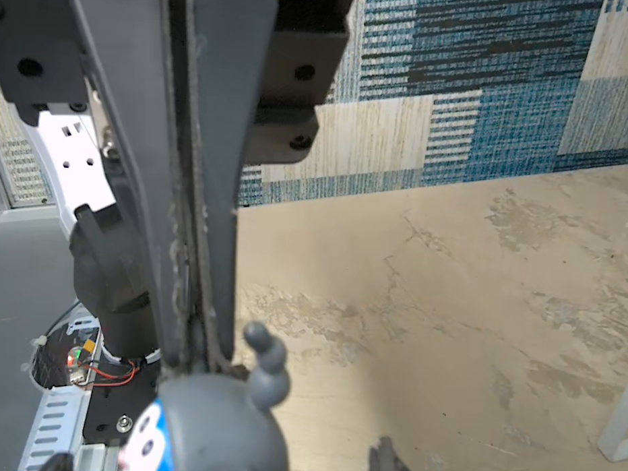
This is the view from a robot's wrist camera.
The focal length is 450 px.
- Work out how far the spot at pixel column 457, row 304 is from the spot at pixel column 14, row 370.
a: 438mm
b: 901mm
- a
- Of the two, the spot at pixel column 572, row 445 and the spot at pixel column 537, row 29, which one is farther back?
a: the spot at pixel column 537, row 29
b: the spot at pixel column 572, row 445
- a
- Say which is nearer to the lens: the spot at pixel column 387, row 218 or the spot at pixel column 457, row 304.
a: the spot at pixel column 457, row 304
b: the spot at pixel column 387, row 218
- a
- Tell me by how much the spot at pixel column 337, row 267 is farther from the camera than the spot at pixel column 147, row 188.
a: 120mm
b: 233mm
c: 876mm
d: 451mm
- d
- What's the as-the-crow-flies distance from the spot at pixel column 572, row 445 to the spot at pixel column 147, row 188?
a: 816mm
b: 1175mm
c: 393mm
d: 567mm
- c
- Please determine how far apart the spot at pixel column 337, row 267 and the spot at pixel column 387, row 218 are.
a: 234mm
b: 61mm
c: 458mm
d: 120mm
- d
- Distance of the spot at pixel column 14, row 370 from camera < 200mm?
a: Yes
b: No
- b
